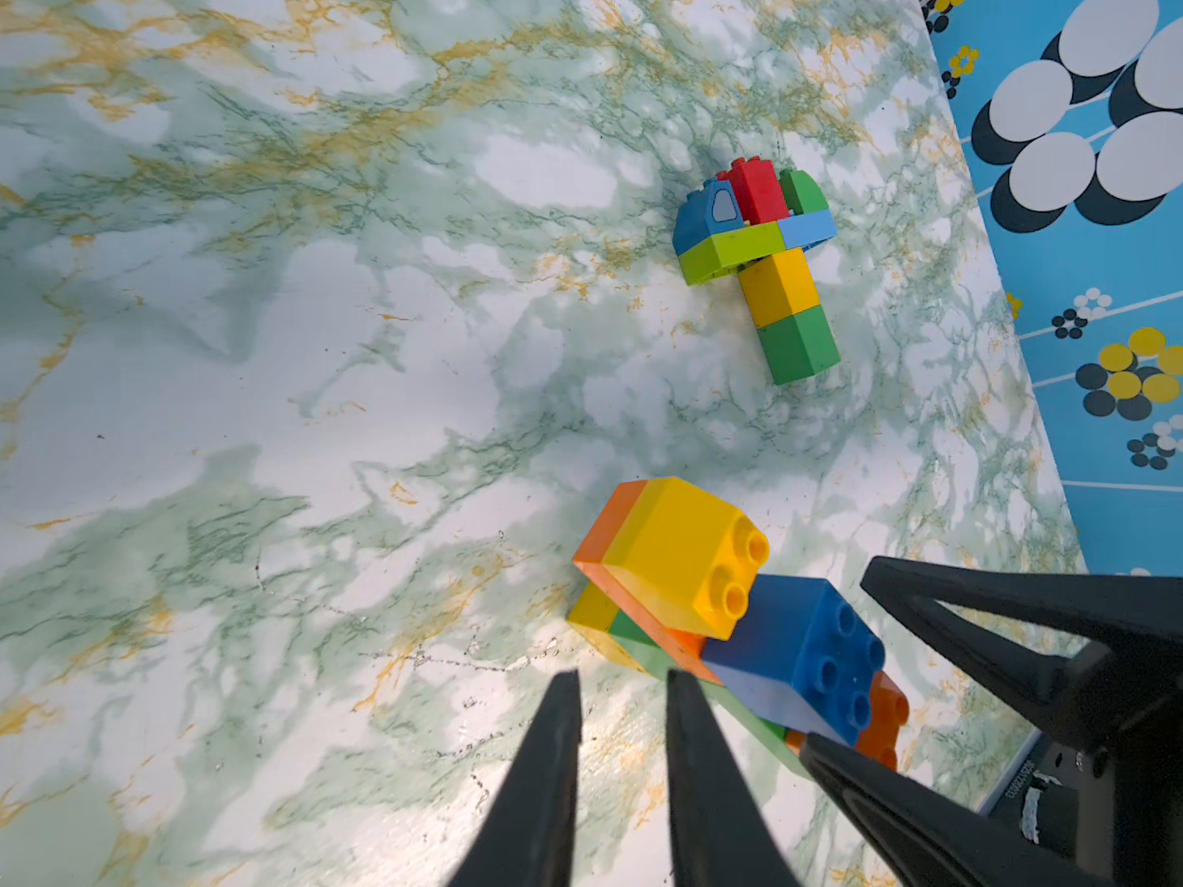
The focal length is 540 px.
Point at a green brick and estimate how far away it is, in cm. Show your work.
Location: (800, 340)
Endpoints: (767, 359), (831, 333)
Size in pixels = sqrt((831 - 767)^2 + (359 - 333)^2) = 69 px
Physical size: about 4.3 cm
Depth = focal length * physical size / size in pixels = 540 * 4.3 / 69 = 33.7 cm
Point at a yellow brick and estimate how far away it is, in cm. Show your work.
Location: (686, 556)
Endpoints: (625, 521), (748, 596)
Size in pixels = sqrt((748 - 625)^2 + (596 - 521)^2) = 144 px
Physical size: about 4.1 cm
Depth = focal length * physical size / size in pixels = 540 * 4.1 / 144 = 15.4 cm
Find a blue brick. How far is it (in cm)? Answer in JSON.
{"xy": [800, 661], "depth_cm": 15.3}
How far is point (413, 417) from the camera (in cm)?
23.8
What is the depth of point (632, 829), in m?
0.256
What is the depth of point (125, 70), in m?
0.205
